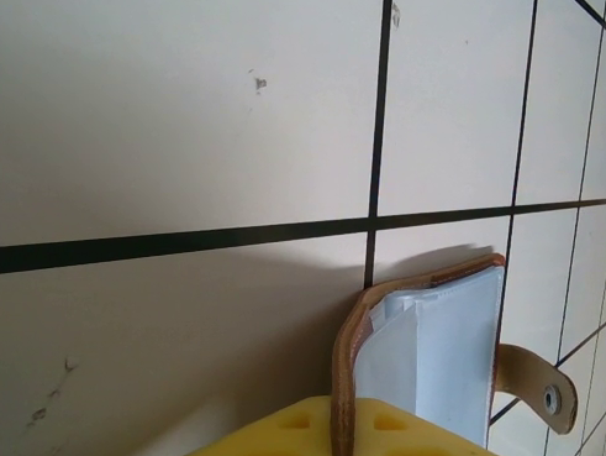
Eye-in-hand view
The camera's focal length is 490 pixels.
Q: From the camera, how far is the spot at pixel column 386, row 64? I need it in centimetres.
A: approximately 13.0 centimetres
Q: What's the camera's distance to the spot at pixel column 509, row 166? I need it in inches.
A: approximately 7.7 inches
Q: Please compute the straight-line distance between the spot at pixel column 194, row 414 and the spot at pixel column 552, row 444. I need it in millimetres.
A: approximately 298 millimetres
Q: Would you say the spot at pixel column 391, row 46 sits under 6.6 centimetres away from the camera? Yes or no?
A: no
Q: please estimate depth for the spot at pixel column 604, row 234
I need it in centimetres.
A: approximately 32.6 centimetres
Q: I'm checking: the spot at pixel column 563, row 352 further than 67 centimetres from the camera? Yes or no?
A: no
